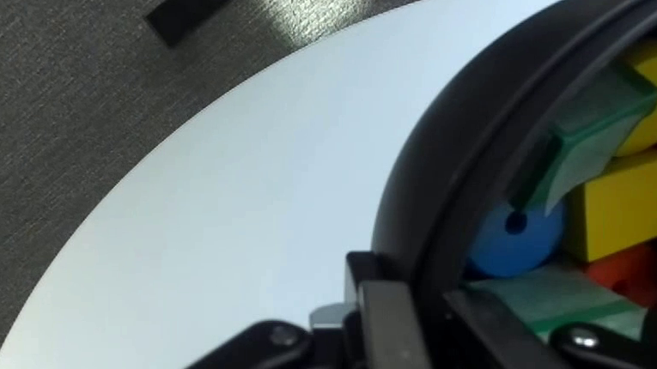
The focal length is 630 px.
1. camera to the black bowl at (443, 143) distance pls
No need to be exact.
~0.14 m.
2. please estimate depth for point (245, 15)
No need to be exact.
~1.14 m.
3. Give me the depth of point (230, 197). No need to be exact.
~0.45 m.
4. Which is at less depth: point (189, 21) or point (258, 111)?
Point (258, 111).
